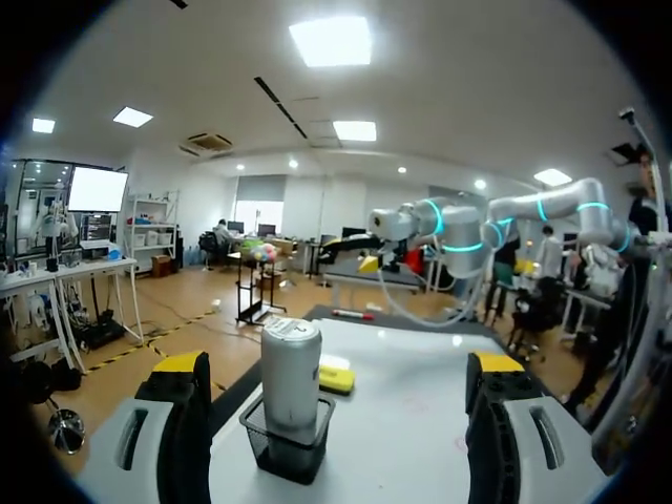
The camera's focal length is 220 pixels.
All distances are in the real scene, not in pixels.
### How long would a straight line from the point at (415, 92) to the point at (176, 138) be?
387.8 centimetres

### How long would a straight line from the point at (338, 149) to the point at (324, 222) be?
180.8 centimetres

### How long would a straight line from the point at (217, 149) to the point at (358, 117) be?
296.8 centimetres

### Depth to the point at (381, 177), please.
490.4 centimetres

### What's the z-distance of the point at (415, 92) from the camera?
178.5 centimetres

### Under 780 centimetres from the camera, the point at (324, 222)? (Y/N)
Y

